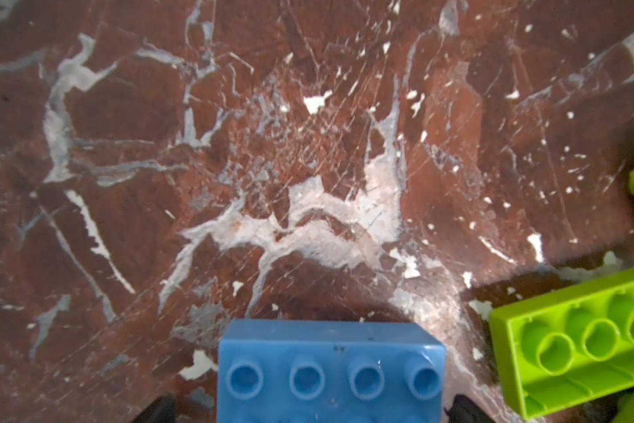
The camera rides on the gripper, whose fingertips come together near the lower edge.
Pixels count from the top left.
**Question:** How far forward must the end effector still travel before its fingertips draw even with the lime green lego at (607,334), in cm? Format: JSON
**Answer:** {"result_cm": 1.4}

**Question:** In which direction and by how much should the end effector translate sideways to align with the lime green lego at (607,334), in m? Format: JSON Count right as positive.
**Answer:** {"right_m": 0.100}

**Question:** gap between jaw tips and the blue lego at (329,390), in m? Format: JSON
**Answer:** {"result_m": 0.016}

